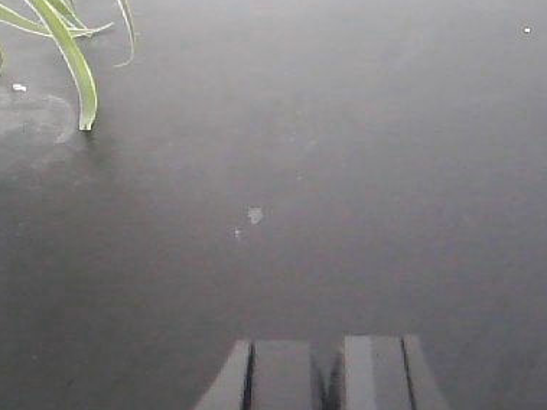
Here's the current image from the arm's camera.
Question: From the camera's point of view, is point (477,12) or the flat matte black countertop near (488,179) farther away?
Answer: Point (477,12).

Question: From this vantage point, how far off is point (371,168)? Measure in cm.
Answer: Approx. 40.6 cm.

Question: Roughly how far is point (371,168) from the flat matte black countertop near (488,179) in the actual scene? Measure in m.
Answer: Approx. 0.067 m.

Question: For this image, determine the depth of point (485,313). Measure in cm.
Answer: Approx. 29.9 cm.

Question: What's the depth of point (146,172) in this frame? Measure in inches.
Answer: Approx. 17.5 in.

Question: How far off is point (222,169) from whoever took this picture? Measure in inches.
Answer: Approx. 17.1 in.

